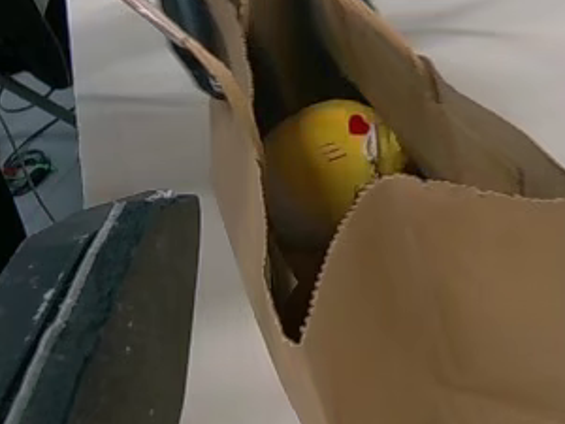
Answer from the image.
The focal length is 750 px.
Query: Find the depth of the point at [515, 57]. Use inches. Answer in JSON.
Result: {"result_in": 15.4}
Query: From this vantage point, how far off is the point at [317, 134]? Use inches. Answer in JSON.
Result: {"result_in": 11.0}
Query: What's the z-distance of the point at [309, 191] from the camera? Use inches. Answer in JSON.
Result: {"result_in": 11.1}
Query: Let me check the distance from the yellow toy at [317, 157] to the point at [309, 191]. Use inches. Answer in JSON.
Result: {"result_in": 0.5}
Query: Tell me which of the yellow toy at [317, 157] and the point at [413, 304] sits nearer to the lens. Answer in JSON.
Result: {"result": "point at [413, 304]"}
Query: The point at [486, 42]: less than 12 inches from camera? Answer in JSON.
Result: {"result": false}
